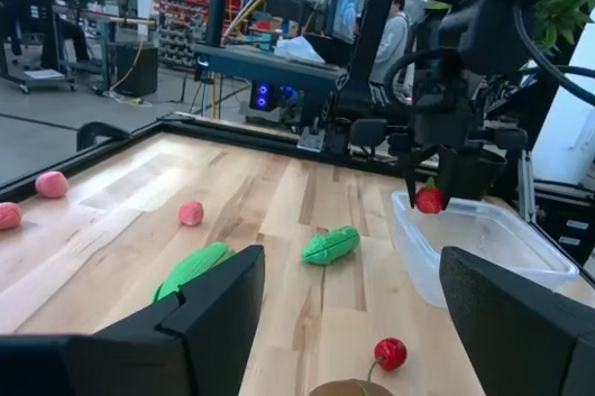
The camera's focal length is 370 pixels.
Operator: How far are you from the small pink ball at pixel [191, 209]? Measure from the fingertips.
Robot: 0.371 metres
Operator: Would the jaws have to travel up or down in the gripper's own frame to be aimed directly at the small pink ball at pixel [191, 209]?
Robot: down
